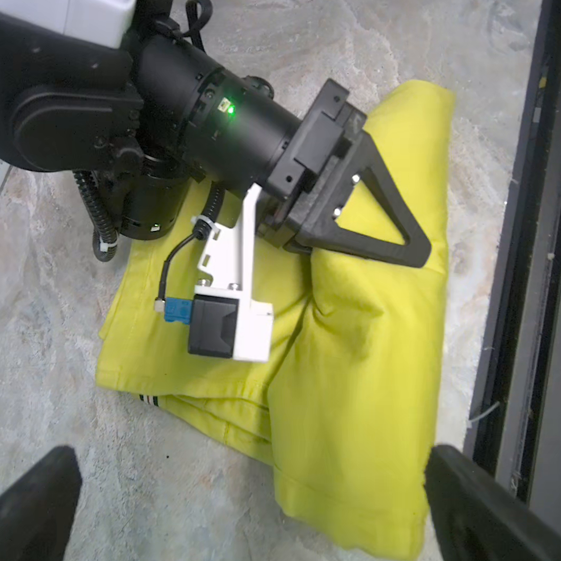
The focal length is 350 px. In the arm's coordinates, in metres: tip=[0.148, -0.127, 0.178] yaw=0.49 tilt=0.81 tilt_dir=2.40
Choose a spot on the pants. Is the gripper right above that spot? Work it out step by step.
Pants: pixel (353, 400)
Spot straight below the gripper: (320, 409)
Error right in the image ≈ 0.019 m
Error up in the image ≈ 0.006 m
Image right, in the arm's axes = (cos(yaw), sin(yaw)) = (cos(0.49), sin(0.49)) = (0.882, 0.471)
Image up, in the arm's axes = (-sin(yaw), cos(yaw)) = (-0.471, 0.882)
Move = error right * image right + error up * image up = 0.019 * (0.882, 0.471) + 0.006 * (-0.471, 0.882) = (0.014, 0.014) m
Goal = tip + move = (0.148, -0.127) + (0.014, 0.014) = (0.162, -0.113) m
Length of the move = sqrt(0.014^2 + 0.014^2) = 0.01980 m
Lined up (within 0.02 m)? 0.01980 < 0.02, so yes
